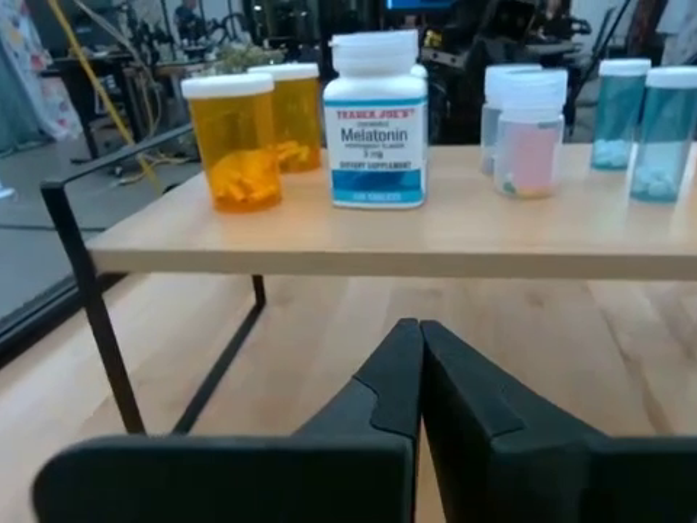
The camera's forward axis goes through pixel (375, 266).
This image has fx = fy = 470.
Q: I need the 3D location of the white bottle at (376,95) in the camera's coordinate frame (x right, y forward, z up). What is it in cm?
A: (0.1, 22.0, 8.0)
